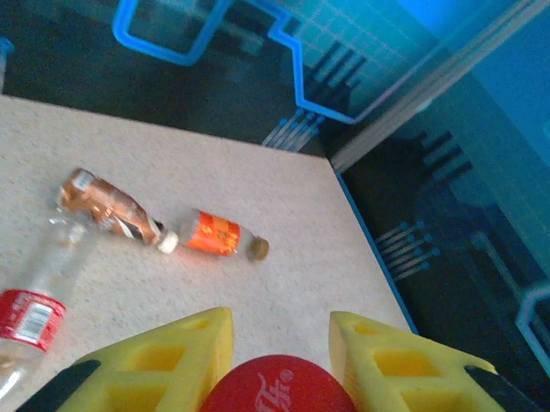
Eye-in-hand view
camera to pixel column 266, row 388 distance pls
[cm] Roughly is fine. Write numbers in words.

six centimetres

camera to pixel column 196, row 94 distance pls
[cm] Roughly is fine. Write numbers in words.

sixty-one centimetres

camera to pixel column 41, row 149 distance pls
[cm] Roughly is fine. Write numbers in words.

forty-seven centimetres

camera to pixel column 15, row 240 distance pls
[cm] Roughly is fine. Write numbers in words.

thirty-nine centimetres

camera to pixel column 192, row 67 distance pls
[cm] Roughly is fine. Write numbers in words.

fifty-five centimetres

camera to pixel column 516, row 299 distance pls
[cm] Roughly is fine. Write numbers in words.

sixty-seven centimetres

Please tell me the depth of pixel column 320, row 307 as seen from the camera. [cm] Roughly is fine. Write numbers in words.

sixty-four centimetres

